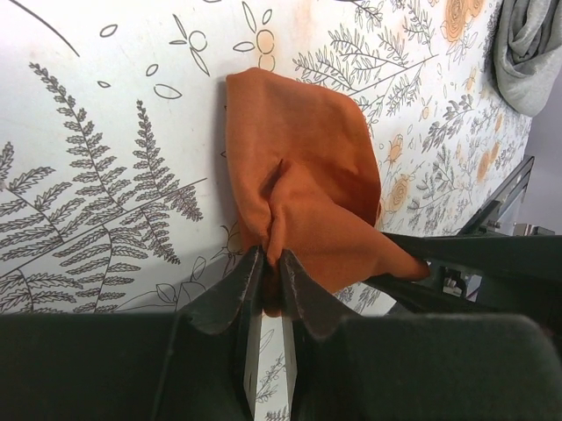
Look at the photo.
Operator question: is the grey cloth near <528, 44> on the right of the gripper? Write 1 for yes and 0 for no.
1
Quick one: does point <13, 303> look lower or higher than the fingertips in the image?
Point <13, 303> is lower in the image.
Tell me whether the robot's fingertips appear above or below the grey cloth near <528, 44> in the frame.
In the frame, the robot's fingertips are below the grey cloth near <528, 44>.
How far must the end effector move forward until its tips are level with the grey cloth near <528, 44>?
About 23.0 centimeters, forward only.
